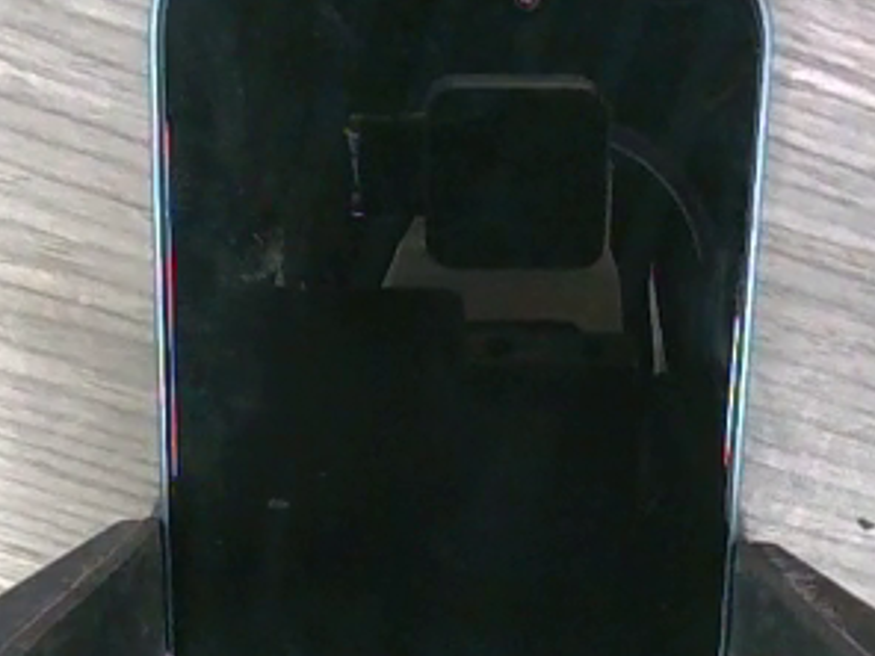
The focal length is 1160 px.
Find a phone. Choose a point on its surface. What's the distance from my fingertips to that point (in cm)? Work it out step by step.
Where the fingertips would meet: at (443, 573), depth ≈ 14.9 cm
Phone: at (456, 166), depth ≈ 13.7 cm
Ahead = object depth − fingertip depth = 13.7 − 14.9 = -1.2 cm
Right of the fingertips ≈ 0.2 cm
Down from the fingertips ≈ -4.9 cm
Total distance = √(ahead² + right² + down²) = √((-1.2)² + 0.2² + (-4.9)²) = 5.0 cm
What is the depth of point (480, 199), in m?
0.138
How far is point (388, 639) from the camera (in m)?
0.149
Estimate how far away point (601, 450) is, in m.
0.144
